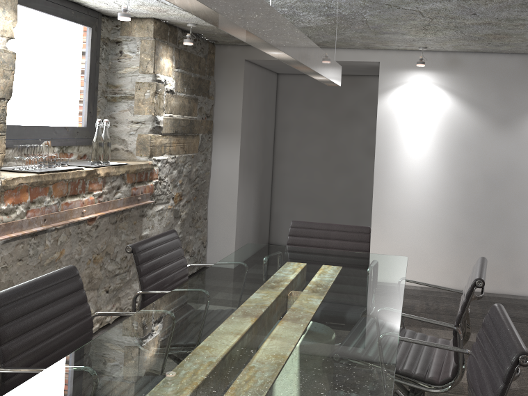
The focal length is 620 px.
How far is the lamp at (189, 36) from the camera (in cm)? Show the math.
Endpoints: (189, 23), (188, 46)
Actual size ≈ 17.9 cm
Size in pixels = sqrt((189 - 188)^2 + (46 - 23)^2) = 23 px
Depth = focal length * actual size / size in pixels = 620 * 17.9 / 23 = 482.5 cm
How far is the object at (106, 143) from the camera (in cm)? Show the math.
Endpoints: (106, 118), (106, 163)
Actual size ≈ 29.9 cm
Size in pixels = 163 - 118 = 45 px
Depth = focal length * actual size / size in pixels = 620 * 29.9 / 45 = 412.0 cm
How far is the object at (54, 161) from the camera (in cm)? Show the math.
Endpoints: (37, 162), (68, 159)
Actual size ≈ 18.4 cm
Size in pixels = sqrt((68 - 37)^2 + (162 - 159)^2) = 31 px
Depth = focal length * actual size / size in pixels = 620 * 18.4 / 31 = 368.0 cm
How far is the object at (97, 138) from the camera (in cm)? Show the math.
Endpoints: (98, 118), (96, 164)
Actual size ≈ 30.0 cm
Size in pixels = sqrt((98 - 96)^2 + (164 - 118)^2) = 46 px
Depth = focal length * actual size / size in pixels = 620 * 30.0 / 46 = 404.3 cm
